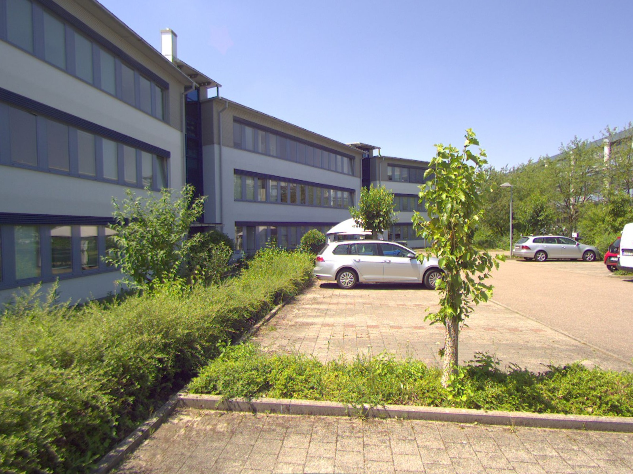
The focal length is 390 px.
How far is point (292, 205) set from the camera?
30.2 meters

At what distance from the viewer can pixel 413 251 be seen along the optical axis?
3.43m

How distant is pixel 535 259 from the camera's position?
21292mm

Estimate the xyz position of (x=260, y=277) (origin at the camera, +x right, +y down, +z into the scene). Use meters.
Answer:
(-1.44, 1.00, 10.02)

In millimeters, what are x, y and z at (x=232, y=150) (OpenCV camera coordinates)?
(-5271, -5283, 24713)

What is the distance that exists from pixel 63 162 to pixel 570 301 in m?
15.2

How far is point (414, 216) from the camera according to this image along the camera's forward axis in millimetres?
3873

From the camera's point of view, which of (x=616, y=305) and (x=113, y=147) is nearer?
(x=616, y=305)

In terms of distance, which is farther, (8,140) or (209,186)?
(209,186)

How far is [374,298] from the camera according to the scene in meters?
9.43

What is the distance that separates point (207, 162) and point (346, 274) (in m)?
14.8

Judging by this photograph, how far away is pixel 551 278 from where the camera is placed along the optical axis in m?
12.8

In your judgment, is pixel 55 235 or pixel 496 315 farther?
pixel 55 235

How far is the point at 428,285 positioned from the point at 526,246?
21.8m

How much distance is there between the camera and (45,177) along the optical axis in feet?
39.3

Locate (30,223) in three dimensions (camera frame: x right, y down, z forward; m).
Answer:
(-8.52, -0.38, 11.68)

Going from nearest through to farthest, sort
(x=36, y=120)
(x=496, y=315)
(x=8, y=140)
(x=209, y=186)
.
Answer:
(x=496, y=315)
(x=8, y=140)
(x=36, y=120)
(x=209, y=186)

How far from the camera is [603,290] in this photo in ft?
33.1

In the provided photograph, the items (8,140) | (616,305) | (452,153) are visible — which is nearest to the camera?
(452,153)

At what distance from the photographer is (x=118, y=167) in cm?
1567

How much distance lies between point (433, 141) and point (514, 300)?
6.85m

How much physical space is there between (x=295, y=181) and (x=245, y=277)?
21.5 meters

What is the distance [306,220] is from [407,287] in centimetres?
2091
